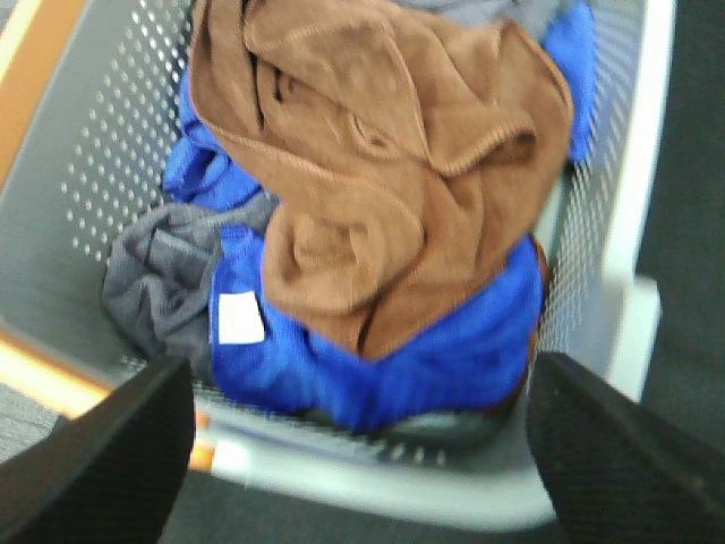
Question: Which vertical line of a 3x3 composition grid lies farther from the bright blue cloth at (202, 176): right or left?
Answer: Right.

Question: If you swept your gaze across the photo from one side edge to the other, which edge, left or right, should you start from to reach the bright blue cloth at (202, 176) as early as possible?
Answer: Left.

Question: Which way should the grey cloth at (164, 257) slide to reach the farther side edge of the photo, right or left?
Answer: Right.

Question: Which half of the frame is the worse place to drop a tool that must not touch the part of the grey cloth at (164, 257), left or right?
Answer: Left.

